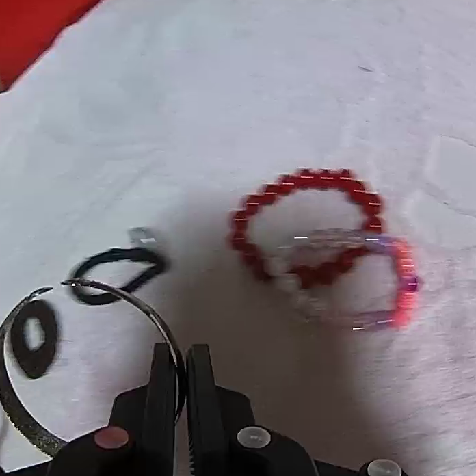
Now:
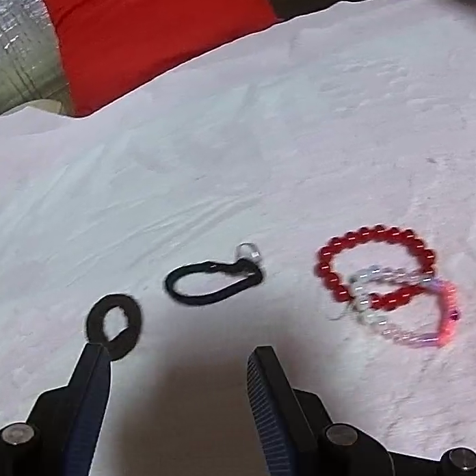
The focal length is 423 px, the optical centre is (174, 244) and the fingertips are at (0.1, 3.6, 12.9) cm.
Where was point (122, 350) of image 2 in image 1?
[44, 363]
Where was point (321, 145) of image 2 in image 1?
[228, 75]
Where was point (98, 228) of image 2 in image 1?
[15, 221]
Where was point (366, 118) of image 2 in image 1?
[279, 30]
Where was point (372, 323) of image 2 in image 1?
[305, 305]
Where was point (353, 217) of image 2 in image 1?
[271, 162]
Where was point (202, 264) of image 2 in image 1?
[106, 252]
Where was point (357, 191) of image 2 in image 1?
[273, 126]
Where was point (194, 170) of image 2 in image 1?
[98, 135]
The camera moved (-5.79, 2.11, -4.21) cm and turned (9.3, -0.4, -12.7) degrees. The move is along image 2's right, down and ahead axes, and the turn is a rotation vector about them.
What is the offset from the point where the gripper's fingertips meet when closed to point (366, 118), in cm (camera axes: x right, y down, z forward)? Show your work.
In image 1: (279, 30)
Lens distortion: too large to triangulate
Depth by eye ≈ 30.1 cm
Right of the camera ≈ 15.3 cm
Down from the camera ≈ -10.1 cm
Offset = (right, down, depth) − fingertips = (15.3, -10.1, 30.1) − (0.1, 3.6, 12.9) = (15.2, -13.7, 17.2) cm
Would the fingertips close on that exact spot? no
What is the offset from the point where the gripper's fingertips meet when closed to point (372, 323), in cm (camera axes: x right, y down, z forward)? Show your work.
In image 1: (305, 305)
Lens distortion: too large to triangulate
Depth by eye ≈ 19.7 cm
Right of the camera ≈ 10.1 cm
Down from the camera ≈ 4.0 cm
Offset = (right, down, depth) − fingertips = (10.1, 4.0, 19.7) − (0.1, 3.6, 12.9) = (10.0, 0.4, 6.8) cm
Would the fingertips close on that exact spot? no
